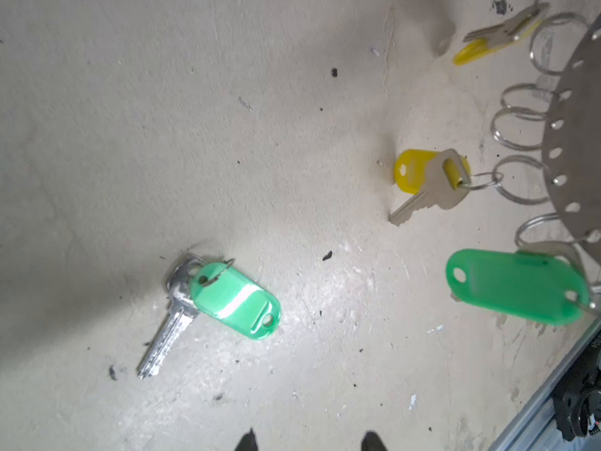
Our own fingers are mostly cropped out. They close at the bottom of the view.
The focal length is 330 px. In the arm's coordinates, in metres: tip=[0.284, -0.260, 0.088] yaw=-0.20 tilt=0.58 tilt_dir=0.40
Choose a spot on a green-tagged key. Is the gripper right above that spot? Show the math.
Green-tagged key: at (233, 300)
Going straight down, the gripper lands at: (305, 449)
Gap right in the picture ~ -0.001 m
Gap up in the picture ~ 0.025 m
Picture right, in the arm's axes = (cos(yaw), sin(yaw)) = (cos(-0.20), sin(-0.20)) = (0.980, -0.199)
Picture up, in the arm's axes = (-sin(yaw), cos(yaw)) = (0.199, 0.980)
Move = gap right * picture right + gap up * picture up = -0.001 * (0.980, -0.199) + 0.025 * (0.199, 0.980) = (0.004, 0.025) m
Target = tip + move = (0.284, -0.260) + (0.004, 0.025) = (0.288, -0.235) m
Length of the move = sqrt(0.004**2 + 0.025**2) = 0.025 m
Lined up (within 0.02 m)? 0.025 >= 0.02, so no
